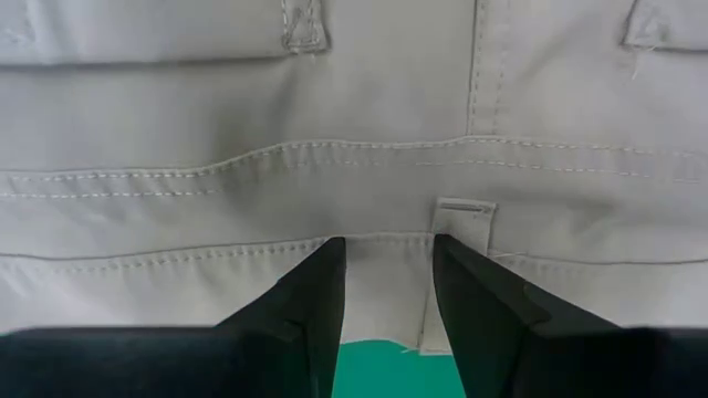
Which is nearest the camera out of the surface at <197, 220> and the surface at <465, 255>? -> The surface at <465, 255>
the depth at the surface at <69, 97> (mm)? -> 98 mm
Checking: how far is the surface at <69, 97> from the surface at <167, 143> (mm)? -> 28 mm
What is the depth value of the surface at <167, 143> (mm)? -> 104 mm
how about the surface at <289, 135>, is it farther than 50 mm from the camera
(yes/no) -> Yes
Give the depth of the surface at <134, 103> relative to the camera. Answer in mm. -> 100 mm
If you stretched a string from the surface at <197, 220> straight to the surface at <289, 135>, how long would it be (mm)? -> 41 mm
